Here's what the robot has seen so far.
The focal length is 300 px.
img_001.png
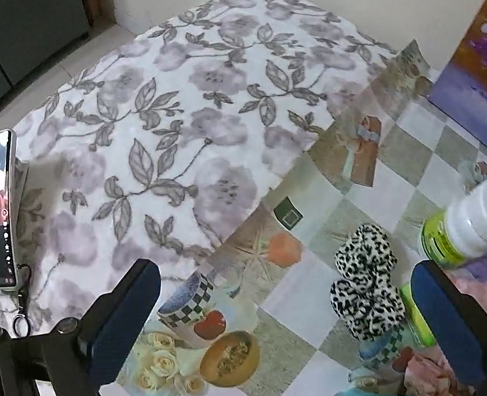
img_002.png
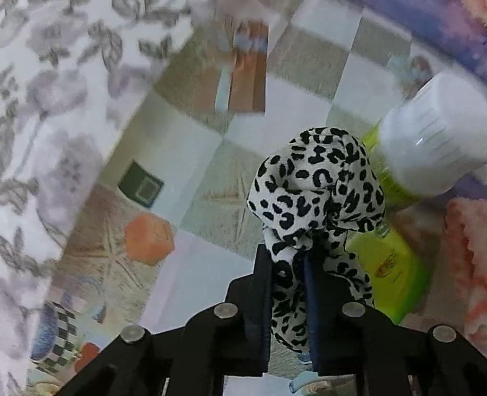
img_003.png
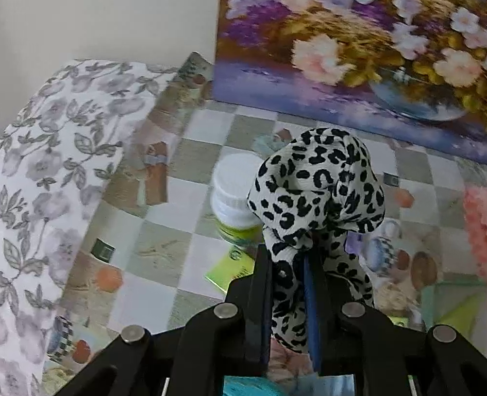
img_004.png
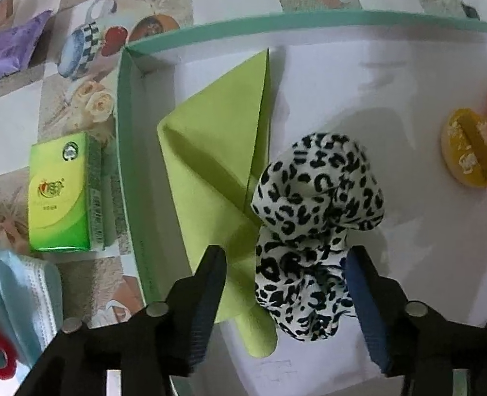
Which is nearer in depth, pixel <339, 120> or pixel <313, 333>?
pixel <313, 333>
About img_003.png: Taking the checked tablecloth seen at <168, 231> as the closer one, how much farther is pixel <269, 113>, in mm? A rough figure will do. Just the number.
107
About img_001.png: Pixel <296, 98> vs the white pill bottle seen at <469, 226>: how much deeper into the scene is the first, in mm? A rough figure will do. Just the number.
155
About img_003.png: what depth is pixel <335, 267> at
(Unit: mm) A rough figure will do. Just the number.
120
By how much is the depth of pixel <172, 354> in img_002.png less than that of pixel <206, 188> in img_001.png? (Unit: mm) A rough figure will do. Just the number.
215
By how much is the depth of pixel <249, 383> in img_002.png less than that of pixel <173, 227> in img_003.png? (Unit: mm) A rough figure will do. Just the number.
179
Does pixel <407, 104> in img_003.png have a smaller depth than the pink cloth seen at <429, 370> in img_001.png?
No
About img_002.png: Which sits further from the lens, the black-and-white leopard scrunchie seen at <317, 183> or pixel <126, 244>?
pixel <126, 244>
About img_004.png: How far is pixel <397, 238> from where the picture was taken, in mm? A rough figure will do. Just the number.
155
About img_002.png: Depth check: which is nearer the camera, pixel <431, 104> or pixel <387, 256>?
pixel <431, 104>
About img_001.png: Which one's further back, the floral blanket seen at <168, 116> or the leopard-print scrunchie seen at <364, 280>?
floral blanket
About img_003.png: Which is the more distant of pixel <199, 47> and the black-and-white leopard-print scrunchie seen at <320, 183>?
pixel <199, 47>
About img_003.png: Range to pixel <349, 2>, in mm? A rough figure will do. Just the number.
303
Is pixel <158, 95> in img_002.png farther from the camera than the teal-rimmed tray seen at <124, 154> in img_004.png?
Yes
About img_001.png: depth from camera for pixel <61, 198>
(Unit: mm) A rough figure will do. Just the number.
279
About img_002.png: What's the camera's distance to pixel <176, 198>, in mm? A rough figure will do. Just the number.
183
